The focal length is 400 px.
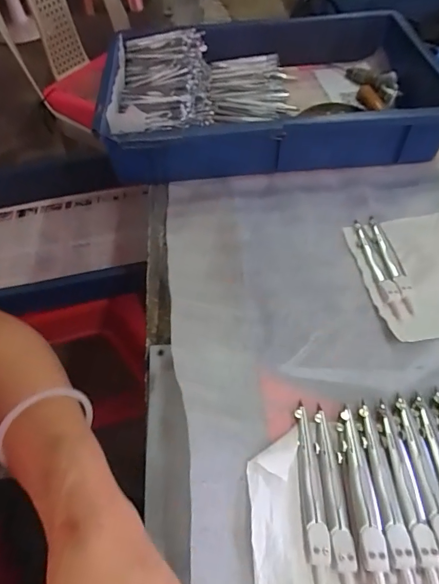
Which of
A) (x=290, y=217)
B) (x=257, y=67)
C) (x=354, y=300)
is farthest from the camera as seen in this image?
(x=257, y=67)

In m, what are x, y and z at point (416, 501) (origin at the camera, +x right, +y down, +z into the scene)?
(0.135, 0.145, 0.277)

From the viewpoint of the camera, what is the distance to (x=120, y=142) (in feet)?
1.460

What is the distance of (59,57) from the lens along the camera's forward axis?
122.3cm

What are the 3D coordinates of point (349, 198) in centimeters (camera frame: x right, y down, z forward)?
(15.2, -10.9, 47.6)

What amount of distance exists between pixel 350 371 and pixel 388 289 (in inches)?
3.72

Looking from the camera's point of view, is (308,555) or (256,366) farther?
(256,366)

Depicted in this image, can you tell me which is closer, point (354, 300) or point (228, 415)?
point (228, 415)

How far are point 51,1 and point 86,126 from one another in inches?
15.50

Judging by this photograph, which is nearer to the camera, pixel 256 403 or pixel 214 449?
pixel 214 449

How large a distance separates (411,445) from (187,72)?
1.621ft

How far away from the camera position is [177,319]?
14.18 inches

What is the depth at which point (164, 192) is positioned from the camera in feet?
1.672

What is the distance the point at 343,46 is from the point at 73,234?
0.539 metres

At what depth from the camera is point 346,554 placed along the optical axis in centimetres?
26.2

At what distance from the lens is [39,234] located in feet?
2.311

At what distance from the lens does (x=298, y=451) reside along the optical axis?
0.306 metres

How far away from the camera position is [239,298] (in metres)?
0.395

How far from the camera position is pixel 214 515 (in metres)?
0.255

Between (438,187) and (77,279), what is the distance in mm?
470

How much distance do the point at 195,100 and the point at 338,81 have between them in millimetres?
258

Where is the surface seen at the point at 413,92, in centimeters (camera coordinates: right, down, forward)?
(26.9, -27.8, 57.4)

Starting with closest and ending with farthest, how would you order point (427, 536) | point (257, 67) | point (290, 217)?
point (427, 536) < point (290, 217) < point (257, 67)
